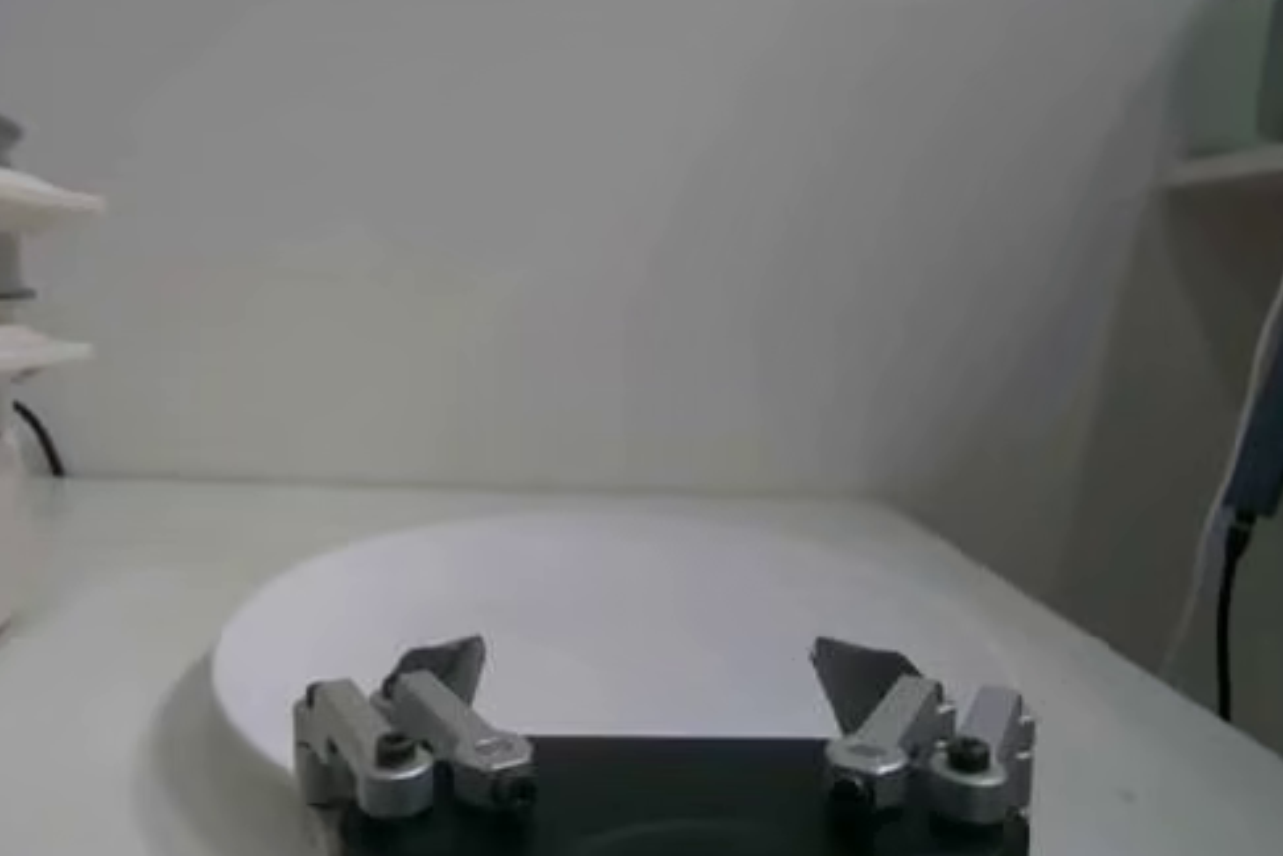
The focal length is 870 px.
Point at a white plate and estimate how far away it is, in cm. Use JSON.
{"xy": [645, 616], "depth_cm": 44.5}
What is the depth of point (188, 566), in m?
0.483
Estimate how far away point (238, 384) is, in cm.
65.9
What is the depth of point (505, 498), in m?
0.671
